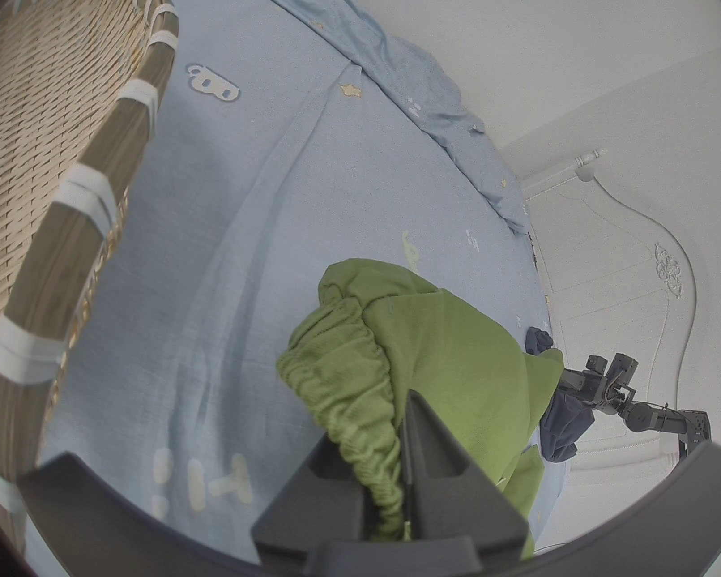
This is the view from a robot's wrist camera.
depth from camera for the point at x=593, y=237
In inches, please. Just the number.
27.3
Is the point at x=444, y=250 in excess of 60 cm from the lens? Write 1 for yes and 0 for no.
0
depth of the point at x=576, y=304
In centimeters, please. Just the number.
70.8
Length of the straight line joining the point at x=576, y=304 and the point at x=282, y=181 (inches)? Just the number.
43.0
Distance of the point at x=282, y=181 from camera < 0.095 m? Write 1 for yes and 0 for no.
0
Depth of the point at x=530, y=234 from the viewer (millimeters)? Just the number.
964
